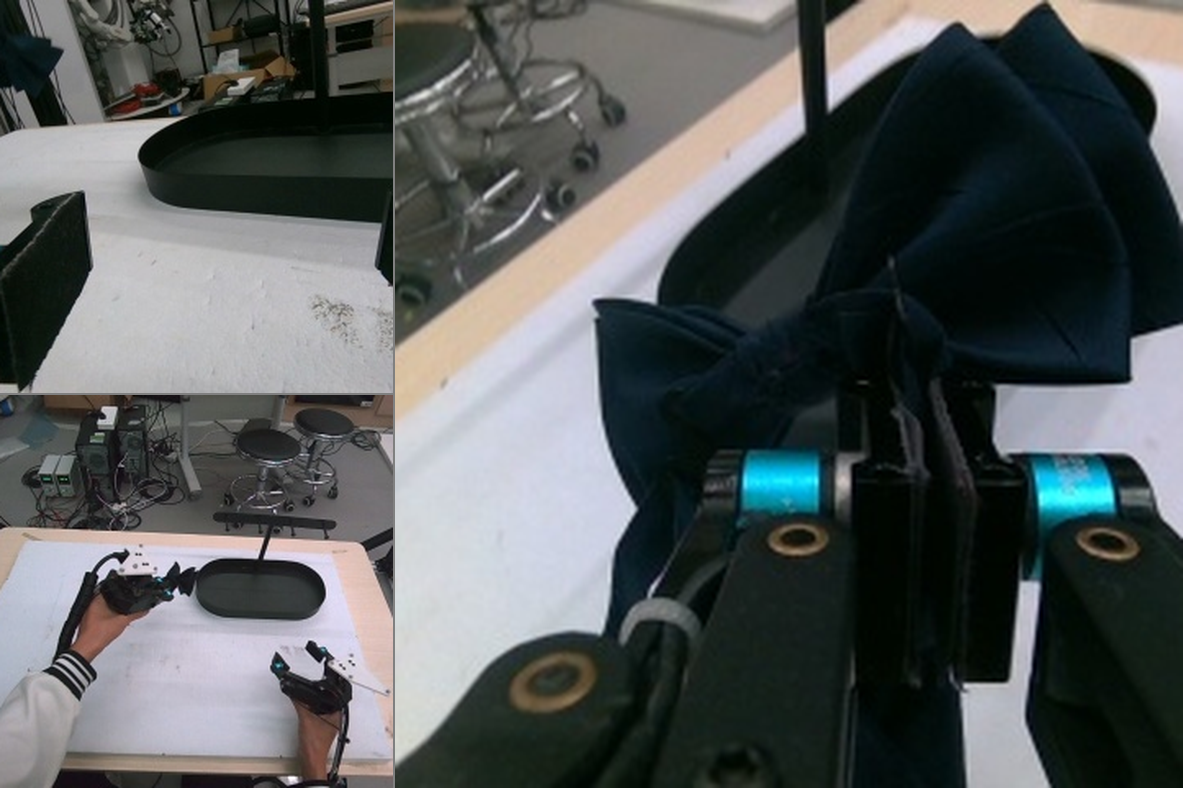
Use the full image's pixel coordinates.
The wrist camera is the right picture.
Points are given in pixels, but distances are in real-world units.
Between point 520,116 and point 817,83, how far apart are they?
1.474 metres

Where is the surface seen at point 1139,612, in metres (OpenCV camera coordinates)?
(0.030, 0.019, 0.059)

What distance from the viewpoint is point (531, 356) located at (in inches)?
13.53

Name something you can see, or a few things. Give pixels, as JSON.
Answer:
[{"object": "bow tie", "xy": [998, 211]}]

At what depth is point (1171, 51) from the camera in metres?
0.448

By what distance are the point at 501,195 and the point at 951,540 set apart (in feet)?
5.072

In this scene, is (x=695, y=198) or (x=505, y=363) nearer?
(x=505, y=363)

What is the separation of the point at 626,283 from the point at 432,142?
114.6 centimetres

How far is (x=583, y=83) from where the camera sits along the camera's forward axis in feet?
5.398

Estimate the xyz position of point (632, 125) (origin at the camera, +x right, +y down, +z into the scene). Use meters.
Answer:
(-0.369, -0.638, 1.726)

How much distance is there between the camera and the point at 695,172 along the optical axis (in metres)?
0.439

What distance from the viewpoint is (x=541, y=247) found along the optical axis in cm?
42.7

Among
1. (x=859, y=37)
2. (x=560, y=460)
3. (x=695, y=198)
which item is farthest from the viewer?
(x=859, y=37)

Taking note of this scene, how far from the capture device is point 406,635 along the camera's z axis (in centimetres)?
26.2

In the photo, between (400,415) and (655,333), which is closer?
(655,333)

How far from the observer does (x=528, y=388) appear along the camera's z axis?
0.331m

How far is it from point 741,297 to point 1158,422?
0.631 ft

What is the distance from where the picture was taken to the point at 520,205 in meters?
1.513
